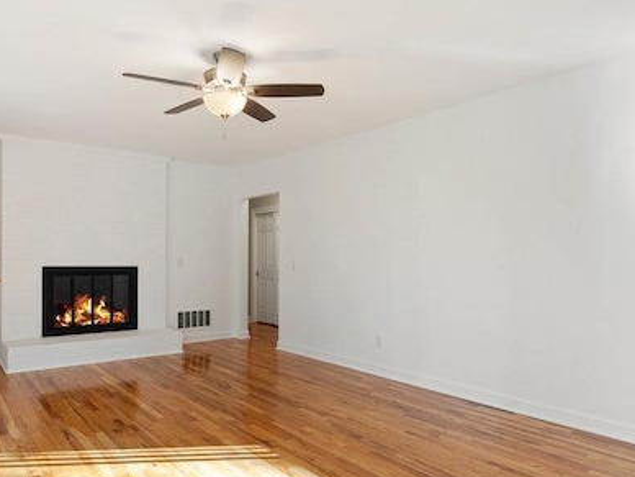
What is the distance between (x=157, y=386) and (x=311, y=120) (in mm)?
3059

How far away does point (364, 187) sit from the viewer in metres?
5.65

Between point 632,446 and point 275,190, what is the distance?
4909mm

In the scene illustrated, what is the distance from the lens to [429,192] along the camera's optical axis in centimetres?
497

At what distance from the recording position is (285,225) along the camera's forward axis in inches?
265

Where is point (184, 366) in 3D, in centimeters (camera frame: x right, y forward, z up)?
(-154, 556, -147)

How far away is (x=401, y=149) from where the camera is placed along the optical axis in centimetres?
525

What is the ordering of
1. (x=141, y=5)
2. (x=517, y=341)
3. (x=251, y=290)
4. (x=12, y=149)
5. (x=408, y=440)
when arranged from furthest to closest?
1. (x=251, y=290)
2. (x=12, y=149)
3. (x=517, y=341)
4. (x=408, y=440)
5. (x=141, y=5)

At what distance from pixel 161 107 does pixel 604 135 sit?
365cm

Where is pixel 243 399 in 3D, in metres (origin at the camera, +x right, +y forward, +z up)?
(-0.67, 4.35, -1.43)

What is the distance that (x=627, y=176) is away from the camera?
11.9ft

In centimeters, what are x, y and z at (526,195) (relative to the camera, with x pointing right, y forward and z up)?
(168, 420, 34)

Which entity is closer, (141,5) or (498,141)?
(141,5)

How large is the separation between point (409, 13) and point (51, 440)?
3575mm

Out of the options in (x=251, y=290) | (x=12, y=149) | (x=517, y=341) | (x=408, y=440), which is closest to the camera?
(x=408, y=440)

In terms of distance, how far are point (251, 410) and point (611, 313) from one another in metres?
2.79

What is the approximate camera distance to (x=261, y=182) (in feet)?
23.9

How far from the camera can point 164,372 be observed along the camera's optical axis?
17.2 ft

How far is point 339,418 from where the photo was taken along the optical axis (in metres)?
3.87

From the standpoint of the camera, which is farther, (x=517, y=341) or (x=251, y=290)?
(x=251, y=290)

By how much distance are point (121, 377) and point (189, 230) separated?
9.30ft

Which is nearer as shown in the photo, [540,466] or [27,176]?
[540,466]

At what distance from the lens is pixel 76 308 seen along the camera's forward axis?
6.10 metres
